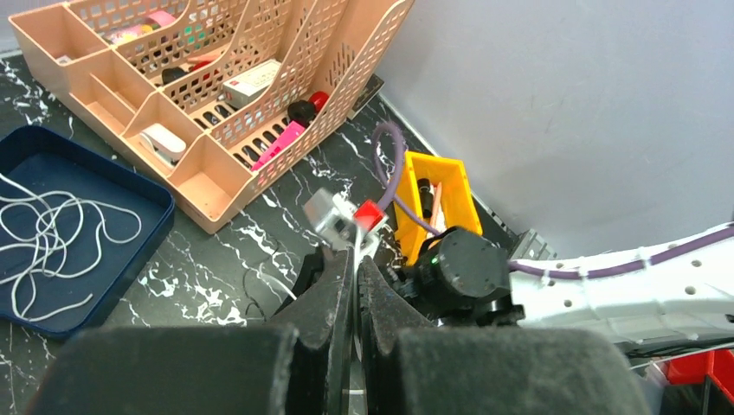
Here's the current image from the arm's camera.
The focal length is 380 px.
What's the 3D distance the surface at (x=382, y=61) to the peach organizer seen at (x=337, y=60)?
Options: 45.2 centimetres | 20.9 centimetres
20.9 centimetres

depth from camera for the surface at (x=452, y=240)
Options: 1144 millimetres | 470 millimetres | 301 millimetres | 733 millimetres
301 millimetres

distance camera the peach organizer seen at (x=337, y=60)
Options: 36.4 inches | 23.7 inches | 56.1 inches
23.7 inches

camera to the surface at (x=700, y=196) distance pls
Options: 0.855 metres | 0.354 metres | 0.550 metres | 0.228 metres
0.550 metres

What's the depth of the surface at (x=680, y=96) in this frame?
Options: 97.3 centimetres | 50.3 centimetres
50.3 centimetres

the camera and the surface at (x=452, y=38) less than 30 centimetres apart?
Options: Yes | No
No

